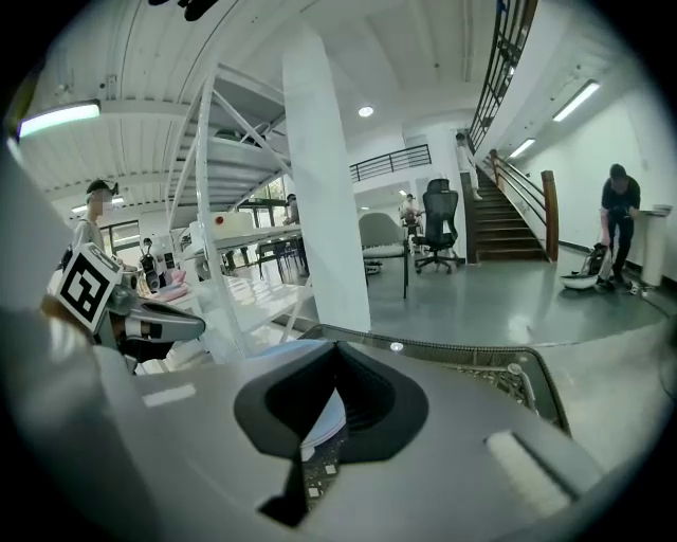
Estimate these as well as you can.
straight-line distance the surface at (267,215) to the surface at (480,256) = 7.6 m.
straight-line distance the surface at (273,177) to the surface at (269,330) = 1.3 m.
straight-line distance the surface at (395,187) to the surface at (308,325) = 6.7 m.
depth reading for the surface at (394,172) = 5.8 m.
